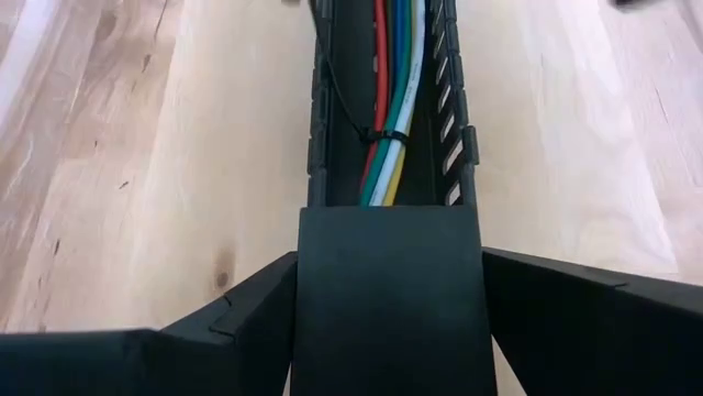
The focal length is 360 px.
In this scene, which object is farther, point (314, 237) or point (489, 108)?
point (489, 108)

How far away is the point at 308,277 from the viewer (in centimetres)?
9.2

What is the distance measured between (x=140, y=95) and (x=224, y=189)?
0.228 ft

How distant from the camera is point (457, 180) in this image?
4.83 inches

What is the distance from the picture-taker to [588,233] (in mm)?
146

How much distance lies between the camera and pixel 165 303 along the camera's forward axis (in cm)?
14.0

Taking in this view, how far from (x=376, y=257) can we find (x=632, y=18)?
0.198 meters

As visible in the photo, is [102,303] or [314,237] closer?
[314,237]

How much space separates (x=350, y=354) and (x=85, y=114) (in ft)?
0.568

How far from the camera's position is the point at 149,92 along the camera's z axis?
174 millimetres

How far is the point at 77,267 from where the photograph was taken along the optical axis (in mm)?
145

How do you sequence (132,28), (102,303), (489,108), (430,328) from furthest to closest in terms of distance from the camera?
(132,28) → (489,108) → (102,303) → (430,328)

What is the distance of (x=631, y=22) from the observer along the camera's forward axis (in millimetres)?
183

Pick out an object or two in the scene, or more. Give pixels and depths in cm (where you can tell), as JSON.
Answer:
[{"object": "thin dark ziptie", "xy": [401, 136], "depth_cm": 13.6}, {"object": "cables", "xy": [391, 76]}]

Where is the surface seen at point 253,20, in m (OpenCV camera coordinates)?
(-0.055, -0.095, 0.188)

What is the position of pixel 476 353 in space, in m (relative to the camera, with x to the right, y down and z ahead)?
(0.029, 0.037, 0.086)

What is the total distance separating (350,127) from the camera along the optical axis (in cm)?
15.3

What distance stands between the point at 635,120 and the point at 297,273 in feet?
0.558
